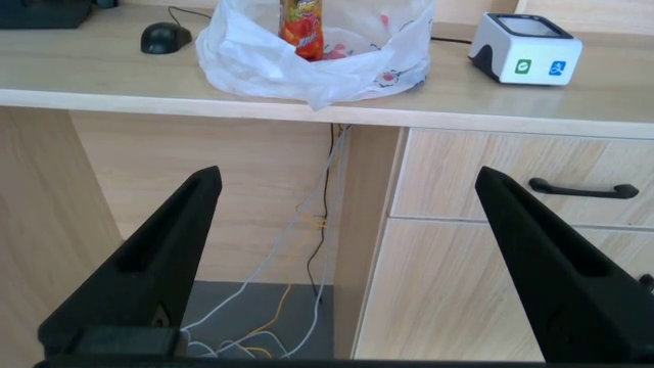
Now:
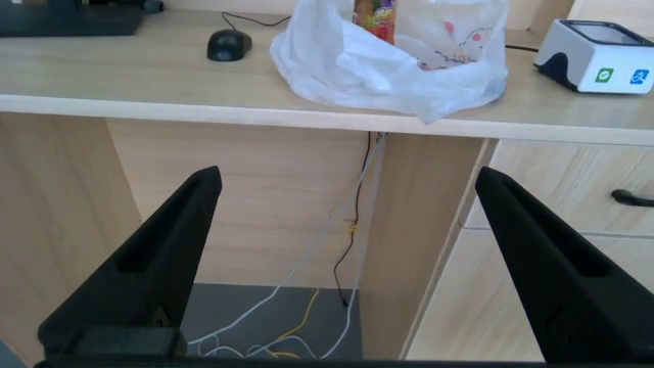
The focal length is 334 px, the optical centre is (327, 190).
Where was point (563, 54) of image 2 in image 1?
[489, 46]
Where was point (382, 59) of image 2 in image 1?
[265, 46]
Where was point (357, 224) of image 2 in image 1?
[326, 219]
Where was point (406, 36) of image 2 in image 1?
[340, 29]
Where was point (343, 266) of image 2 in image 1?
[316, 261]
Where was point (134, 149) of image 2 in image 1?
[99, 144]
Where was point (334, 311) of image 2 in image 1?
[304, 306]
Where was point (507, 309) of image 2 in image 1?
[447, 300]
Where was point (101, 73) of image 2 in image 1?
[24, 63]
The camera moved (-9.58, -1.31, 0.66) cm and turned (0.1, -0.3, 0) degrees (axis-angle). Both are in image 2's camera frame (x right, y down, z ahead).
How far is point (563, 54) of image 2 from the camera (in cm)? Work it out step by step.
Match in image 1: (489, 46)
Lens distortion: small
Corrected for the turn = (489, 46) rotated by (-0.1, 0.3, 0) degrees = (491, 46)
Shift in x = 491 − 563 = -72 px
Pixels from centre = 491 − 327 = 164 px
Depth = (focal length × move right − pixels from centre × move ahead) / shift = (334 × (-9.58) − 164 × 0.66) / (-72) = (-3199.72 − 108.24) / (-72) = -3307.96 / (-72) = 45.9 cm
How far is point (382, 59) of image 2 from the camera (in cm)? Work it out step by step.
Match in image 1: (265, 46)
Lens distortion: small
Corrected for the turn = (265, 46) rotated by (-0.1, 0.3, 0) degrees = (267, 47)
Shift in x = 267 − 382 = -115 px
Pixels from centre = 267 − 327 = -60 px
Depth = (focal length × move right − pixels from centre × move ahead) / shift = (334 × (-9.58) − (-60) × 0.66) / (-115) = (-3199.72 − (-39.6)) / (-115) = -3160.12 / (-115) = 27.5 cm
